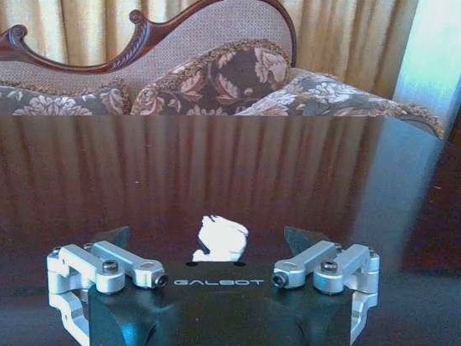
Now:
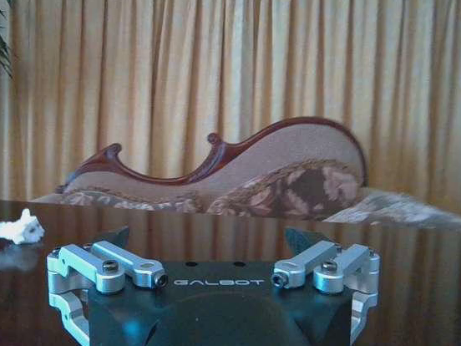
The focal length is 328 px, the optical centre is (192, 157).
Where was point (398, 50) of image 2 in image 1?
out of view
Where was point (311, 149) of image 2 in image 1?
[243, 27]
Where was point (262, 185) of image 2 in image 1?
[192, 69]
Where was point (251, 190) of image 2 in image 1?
[181, 76]
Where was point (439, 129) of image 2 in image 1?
[366, 3]
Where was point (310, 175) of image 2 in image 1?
[241, 57]
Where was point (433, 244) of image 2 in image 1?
[362, 134]
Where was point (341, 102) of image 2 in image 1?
out of view
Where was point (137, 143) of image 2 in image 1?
[47, 24]
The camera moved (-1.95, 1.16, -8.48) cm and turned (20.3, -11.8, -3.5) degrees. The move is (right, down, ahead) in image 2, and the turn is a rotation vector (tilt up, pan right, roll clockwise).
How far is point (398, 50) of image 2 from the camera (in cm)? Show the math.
In image 1: out of view, so can't triangulate
Depth ≈ 216.4 cm
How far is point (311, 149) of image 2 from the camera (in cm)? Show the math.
In image 1: (243, 27)
Lens distortion: small
Without the rotation = (243, 27) rotated by (-20.3, 11.8, 3.5) degrees = (314, 152)
Disparity in x = 314 − 311 = 3 px, too small to triangulate
Depth ≈ 166.9 cm
